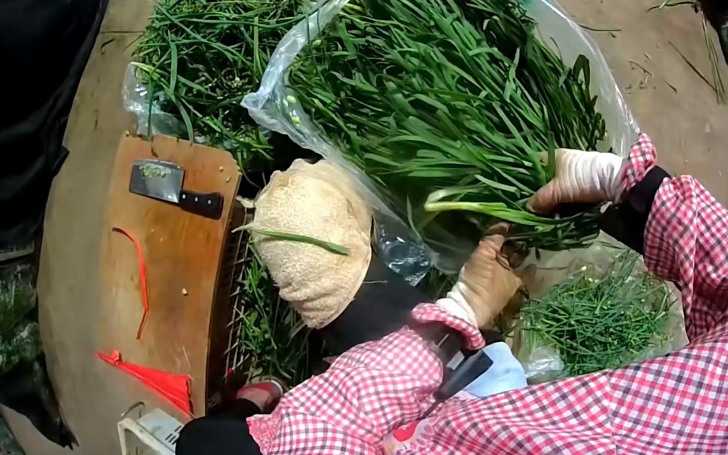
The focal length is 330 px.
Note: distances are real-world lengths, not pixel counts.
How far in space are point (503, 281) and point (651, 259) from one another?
0.18 m

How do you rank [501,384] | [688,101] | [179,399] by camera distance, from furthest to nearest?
[688,101]
[179,399]
[501,384]

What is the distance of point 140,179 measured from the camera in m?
0.55

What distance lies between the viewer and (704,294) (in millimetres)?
179

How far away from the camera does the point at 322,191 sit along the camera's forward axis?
0.40m

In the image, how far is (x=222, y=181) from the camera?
52.3 centimetres

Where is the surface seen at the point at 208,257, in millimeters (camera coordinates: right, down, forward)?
(-275, 53, 533)

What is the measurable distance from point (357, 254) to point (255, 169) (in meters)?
0.38

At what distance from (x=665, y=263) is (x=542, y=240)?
0.502 feet

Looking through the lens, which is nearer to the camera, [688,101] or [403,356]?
[403,356]

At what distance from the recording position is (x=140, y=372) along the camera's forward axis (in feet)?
1.87

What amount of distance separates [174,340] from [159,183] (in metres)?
0.30

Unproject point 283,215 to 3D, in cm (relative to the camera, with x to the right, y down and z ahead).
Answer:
(-8.9, -1.3, 35.6)

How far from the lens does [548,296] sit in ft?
2.30

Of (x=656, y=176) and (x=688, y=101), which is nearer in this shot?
(x=656, y=176)

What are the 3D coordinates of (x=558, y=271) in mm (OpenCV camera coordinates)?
(468, 111, 696)

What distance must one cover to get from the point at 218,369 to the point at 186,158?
46.2 centimetres

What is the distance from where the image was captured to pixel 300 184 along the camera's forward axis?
38.3 cm

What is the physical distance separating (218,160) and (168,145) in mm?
129

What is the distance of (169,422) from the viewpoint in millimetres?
621

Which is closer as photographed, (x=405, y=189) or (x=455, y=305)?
(x=455, y=305)

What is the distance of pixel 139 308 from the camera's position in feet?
1.84

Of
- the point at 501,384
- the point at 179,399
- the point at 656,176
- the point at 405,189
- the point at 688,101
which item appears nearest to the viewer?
the point at 656,176
